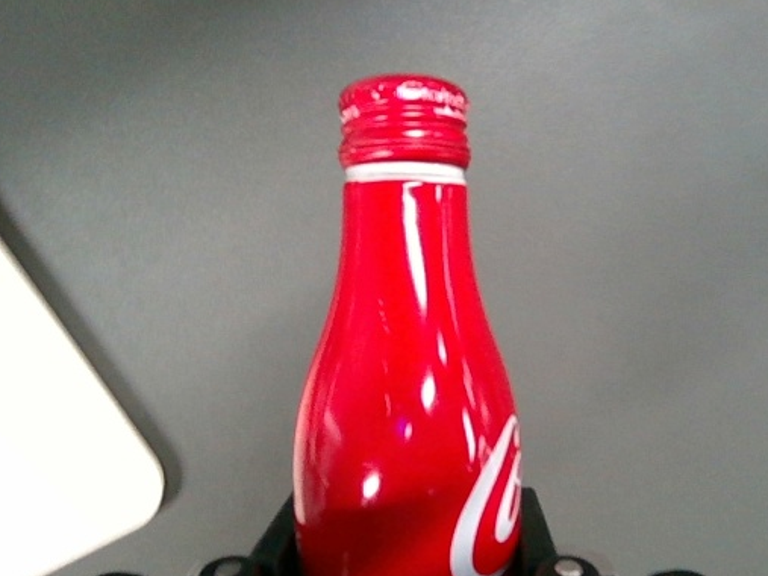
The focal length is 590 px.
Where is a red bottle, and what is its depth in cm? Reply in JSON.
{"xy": [408, 437], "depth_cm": 11.2}
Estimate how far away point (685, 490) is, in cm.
42.6
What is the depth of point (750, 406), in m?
0.414
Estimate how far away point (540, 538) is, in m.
0.121
